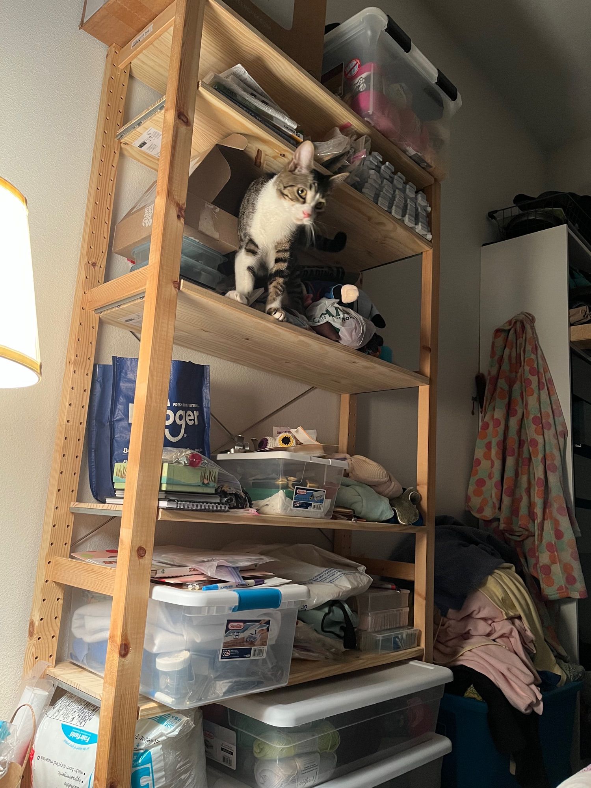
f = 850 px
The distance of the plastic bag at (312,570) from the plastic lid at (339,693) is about 26 cm.
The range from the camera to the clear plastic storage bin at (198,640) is 145 cm.
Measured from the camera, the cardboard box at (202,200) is 172 cm away.
